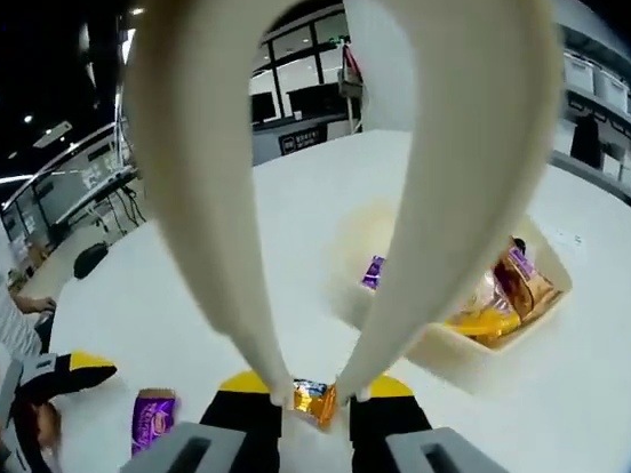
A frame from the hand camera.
Query: How long would a straight line from the purple packet @ 152,417 to the spot at pixel 356,128 be? (in m) Leave out the unit.
Result: 2.714
Query: Give the depth of the container @ 470,359 relative to the camera. (in m) Leave out the unit.
Result: 0.117
Query: What's the distance from my viewpoint to the purple packet @ 152,417? (in m) Leave out the unit.
Result: 0.092
Query: Compute the norm of the vector from the container @ 470,359 to the spot at pixel 336,97. (in m) Leave out the unit.
Result: 2.750
Query: Estimate the camera's range to the spot at pixel 336,97. (in m) Leave out the unit.
Result: 2.339
Query: Estimate the camera's range to the spot at pixel 149,417. (in m) Leave out the unit.
Result: 0.091
